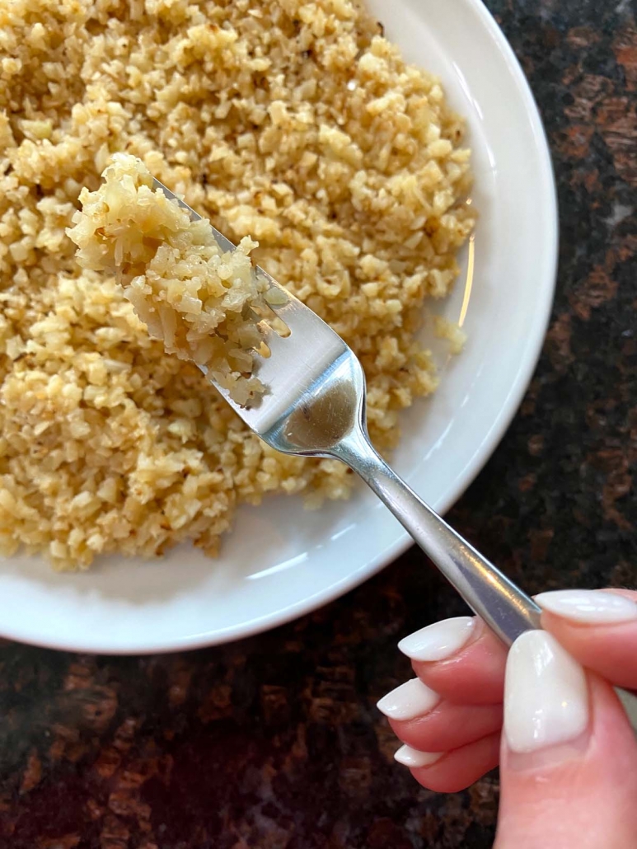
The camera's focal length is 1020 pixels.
sensor-to-fork handle at (444,546) distance (inches) = 7.3
